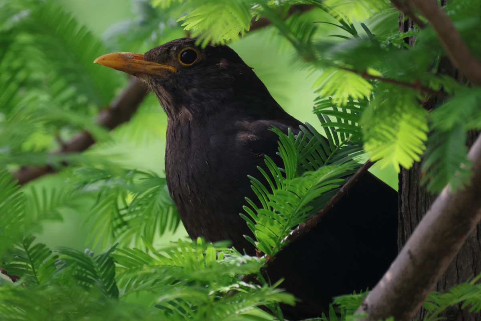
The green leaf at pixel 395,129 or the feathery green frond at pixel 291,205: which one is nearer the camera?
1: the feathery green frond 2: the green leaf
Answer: 2
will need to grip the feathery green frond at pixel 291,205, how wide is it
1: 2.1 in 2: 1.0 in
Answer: 2
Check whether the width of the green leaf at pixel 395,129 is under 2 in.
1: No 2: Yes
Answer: 2
